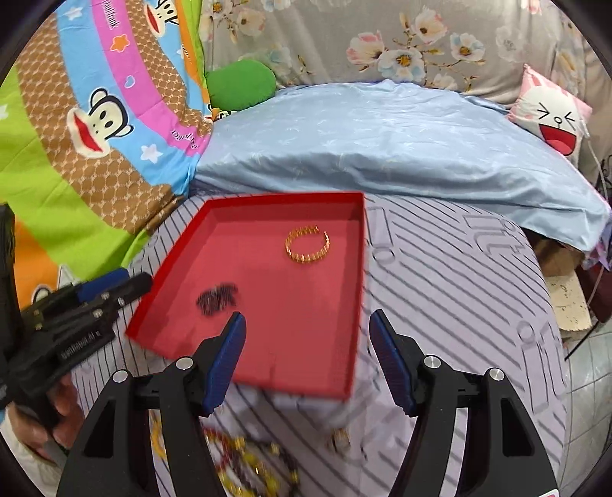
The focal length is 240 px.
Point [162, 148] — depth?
Around 48.3 centimeters.
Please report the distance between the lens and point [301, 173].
Around 45.4 centimeters.
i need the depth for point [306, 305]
Around 24.8 centimeters.
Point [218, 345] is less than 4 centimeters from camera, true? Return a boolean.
False
